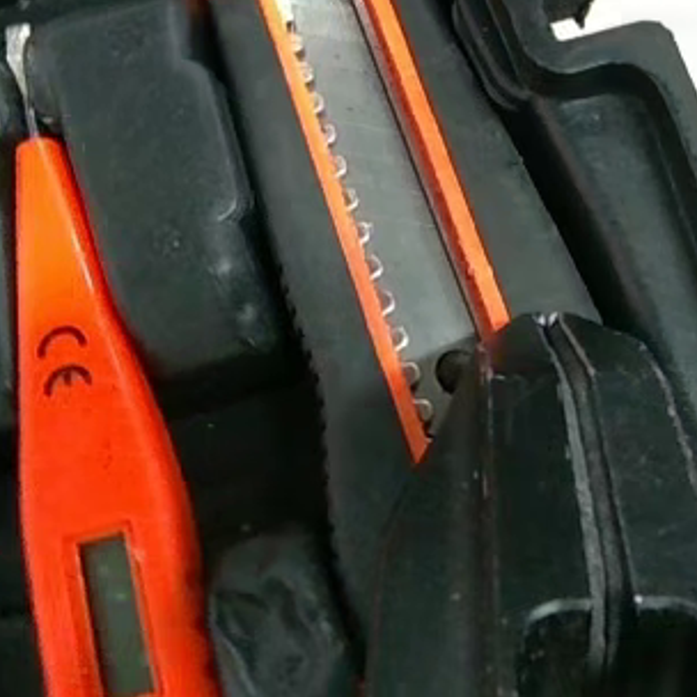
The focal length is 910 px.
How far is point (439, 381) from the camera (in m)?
0.102
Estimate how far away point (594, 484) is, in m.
0.066
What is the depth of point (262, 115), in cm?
10.7
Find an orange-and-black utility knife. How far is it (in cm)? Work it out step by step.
Pixel: (416, 239)
Endpoints: (261, 209), (513, 150)
Apparent size = √((513 - 261)² + (209 - 150)²) = 259 px
Real size ≈ 3.0 cm
Depth = focal length × real size / apparent size = 910 × 3.0 / 259 = 10.5 cm
